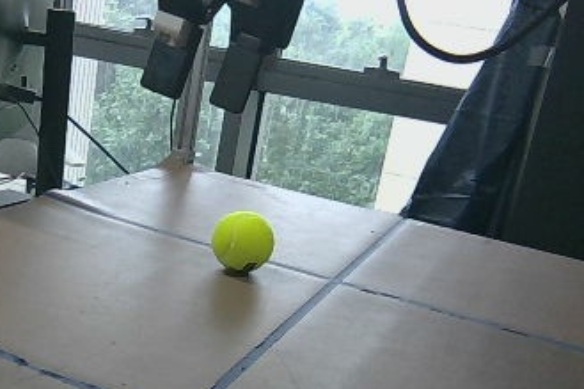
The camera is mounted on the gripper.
Determine the physical width of the ball at (240, 238).

That'd be about 6.7 cm.

If I'm looking through this camera, how far away is the ball at (240, 238)?

Maybe 87.7 cm.

